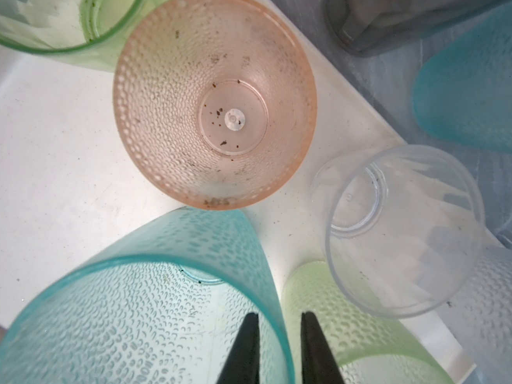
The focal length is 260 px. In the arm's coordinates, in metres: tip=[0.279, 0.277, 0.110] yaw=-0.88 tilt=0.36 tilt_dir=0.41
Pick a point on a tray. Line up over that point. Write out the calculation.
Tray: at (35, 189)
Where the gripper would land: (281, 325)
Gap right in the picture ≈ -0.146 m
Gap up in the picture ≈ 0.034 m
Picture right, in the arm's axes = (cos(yaw), sin(yaw)) = (cos(-0.88), sin(-0.88)) = (0.637, -0.771)
Picture up, in the arm's axes = (-sin(yaw), cos(yaw)) = (0.771, 0.637)
Move = gap right × picture right + gap up × picture up = -0.146 × (0.637, -0.771) + 0.034 × (0.771, 0.637) = (-0.067, 0.134) m
New position = tip + move = (0.279, 0.277) + (-0.067, 0.134) = (0.212, 0.411) m
Distance to move = √((-0.067)² + 0.134²) = 0.150 m
Lined up already (within 0.02 m)? 0.150 ≥ 0.02, so no
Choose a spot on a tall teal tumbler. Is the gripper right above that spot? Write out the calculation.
Tall teal tumbler: at (118, 343)
Where the gripper would land: (281, 325)
Gap right in the picture ≈ -0.067 m
Gap up in the picture ≈ -0.018 m
Picture right, in the arm's axes = (cos(yaw), sin(yaw)) = (cos(-0.88), sin(-0.88)) = (0.637, -0.771)
Picture up, in the arm's axes = (-sin(yaw), cos(yaw)) = (0.771, 0.637)
Move = gap right × picture right + gap up × picture up = -0.067 × (0.637, -0.771) + (-0.018) × (0.771, 0.637) = (-0.057, 0.040) m
New position = tip + move = (0.279, 0.277) + (-0.057, 0.040) = (0.222, 0.317) m
Distance to move = √((-0.057)² + 0.040²) = 0.070 m
Lined up (within 0.02 m)? 0.070 ≥ 0.02, so no
